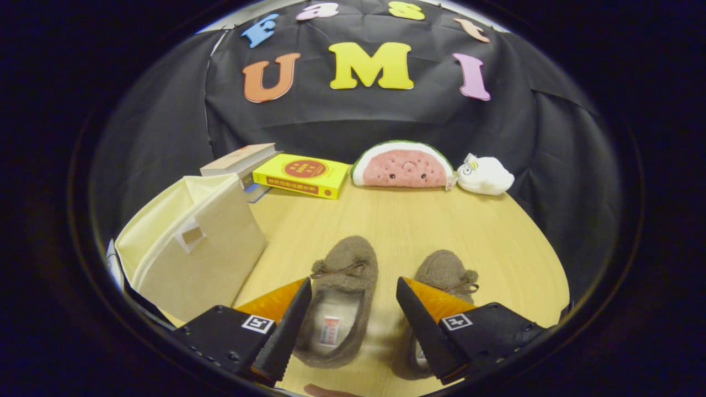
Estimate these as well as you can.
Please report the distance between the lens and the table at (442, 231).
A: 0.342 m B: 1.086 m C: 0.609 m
A
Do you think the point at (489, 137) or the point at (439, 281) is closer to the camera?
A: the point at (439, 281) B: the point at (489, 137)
A
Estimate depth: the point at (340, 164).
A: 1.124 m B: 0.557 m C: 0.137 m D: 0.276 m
B
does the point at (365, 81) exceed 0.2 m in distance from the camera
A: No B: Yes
B
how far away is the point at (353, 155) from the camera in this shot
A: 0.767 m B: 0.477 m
A
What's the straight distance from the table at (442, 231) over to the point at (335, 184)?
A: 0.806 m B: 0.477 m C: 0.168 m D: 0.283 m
D
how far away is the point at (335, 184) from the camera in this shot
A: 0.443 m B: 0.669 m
A
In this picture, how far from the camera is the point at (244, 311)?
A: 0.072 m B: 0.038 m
A
